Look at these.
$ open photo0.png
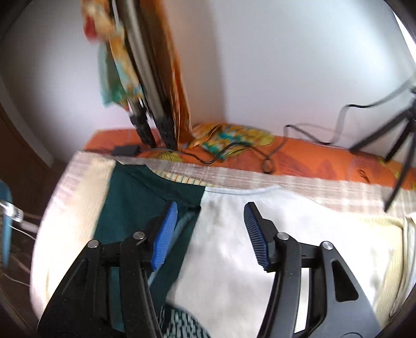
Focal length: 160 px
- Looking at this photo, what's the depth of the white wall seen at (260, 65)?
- 15.7 cm
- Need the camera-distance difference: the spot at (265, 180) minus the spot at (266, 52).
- 5.4 cm
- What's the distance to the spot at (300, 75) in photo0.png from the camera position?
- 14.6 cm
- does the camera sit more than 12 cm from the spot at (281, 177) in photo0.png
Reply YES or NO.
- YES
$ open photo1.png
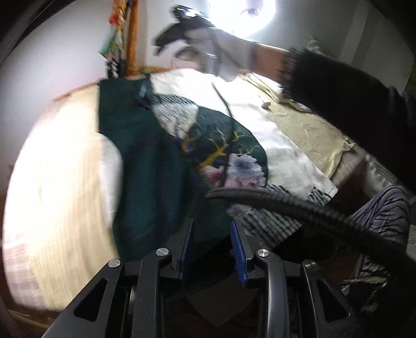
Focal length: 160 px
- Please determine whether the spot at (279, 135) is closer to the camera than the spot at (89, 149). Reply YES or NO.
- NO
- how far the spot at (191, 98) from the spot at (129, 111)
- 14.4 cm
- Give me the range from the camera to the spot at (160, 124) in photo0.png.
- 21.1 cm
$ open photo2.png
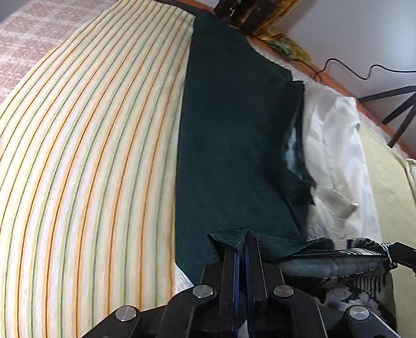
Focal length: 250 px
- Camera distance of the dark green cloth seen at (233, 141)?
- 20.7 cm
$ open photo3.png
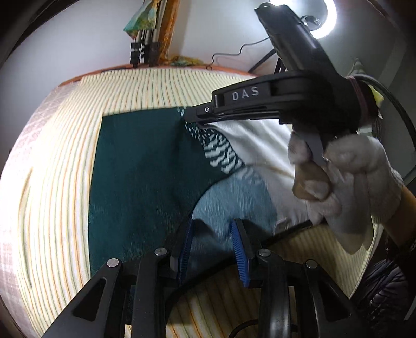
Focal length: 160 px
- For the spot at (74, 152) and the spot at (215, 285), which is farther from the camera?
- the spot at (74, 152)
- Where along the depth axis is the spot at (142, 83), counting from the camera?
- 25.0 cm
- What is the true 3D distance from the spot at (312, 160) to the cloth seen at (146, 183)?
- 14.0 cm
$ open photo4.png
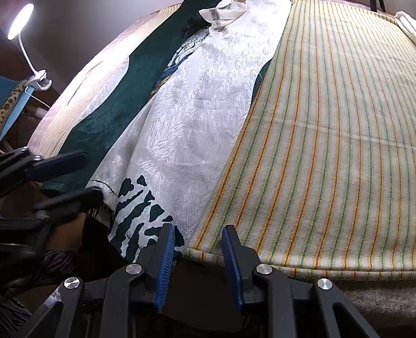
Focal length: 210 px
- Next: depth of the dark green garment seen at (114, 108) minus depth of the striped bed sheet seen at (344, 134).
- 9.3 cm
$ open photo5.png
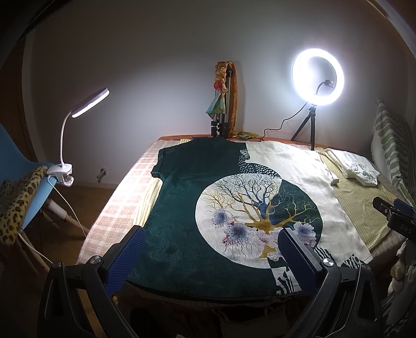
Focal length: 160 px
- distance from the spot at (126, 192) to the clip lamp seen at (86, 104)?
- 24.4 cm
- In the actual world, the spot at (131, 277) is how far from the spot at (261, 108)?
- 71.6 cm
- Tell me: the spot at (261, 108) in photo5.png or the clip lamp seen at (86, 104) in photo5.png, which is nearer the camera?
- the clip lamp seen at (86, 104) in photo5.png
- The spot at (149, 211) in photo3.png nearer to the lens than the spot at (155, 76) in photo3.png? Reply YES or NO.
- YES
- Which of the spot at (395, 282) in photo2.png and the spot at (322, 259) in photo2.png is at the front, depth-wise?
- the spot at (322, 259) in photo2.png
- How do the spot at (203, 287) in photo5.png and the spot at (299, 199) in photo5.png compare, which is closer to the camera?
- the spot at (203, 287) in photo5.png
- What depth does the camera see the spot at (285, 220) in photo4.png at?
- 12.4 cm
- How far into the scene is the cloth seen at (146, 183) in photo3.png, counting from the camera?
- 13.9 cm
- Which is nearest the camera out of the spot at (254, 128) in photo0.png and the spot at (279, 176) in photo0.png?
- the spot at (279, 176) in photo0.png
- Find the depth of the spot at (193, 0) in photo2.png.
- 34.6 cm
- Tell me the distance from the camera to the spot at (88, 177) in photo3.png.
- 13.0 cm
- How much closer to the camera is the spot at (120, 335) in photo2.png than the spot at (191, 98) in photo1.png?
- 27.5 cm
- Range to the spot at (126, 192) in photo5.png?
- 37.6 cm
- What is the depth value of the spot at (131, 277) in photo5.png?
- 19.7 cm
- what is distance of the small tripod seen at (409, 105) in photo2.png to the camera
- 41.5 cm
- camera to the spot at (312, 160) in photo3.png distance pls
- 9.6 cm
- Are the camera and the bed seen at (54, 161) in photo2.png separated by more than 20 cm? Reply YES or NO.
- NO
